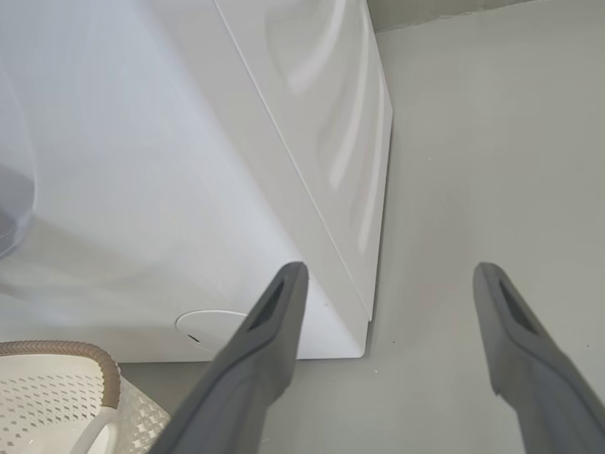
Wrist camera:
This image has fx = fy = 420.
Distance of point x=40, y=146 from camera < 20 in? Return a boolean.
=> true
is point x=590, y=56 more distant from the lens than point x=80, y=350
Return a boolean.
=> true
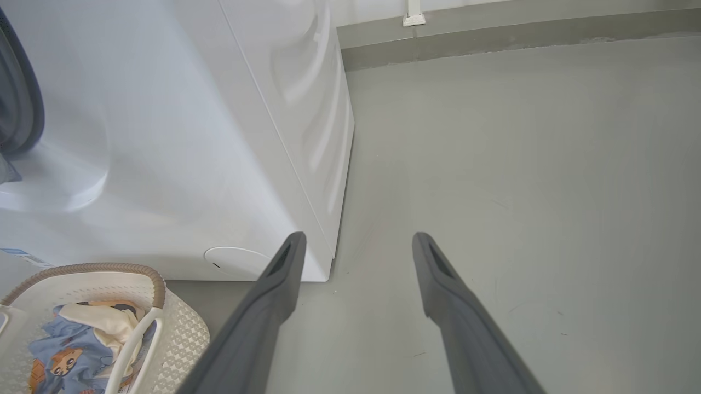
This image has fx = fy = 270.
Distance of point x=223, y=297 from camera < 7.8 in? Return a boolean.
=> false
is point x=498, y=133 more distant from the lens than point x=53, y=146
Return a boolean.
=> true
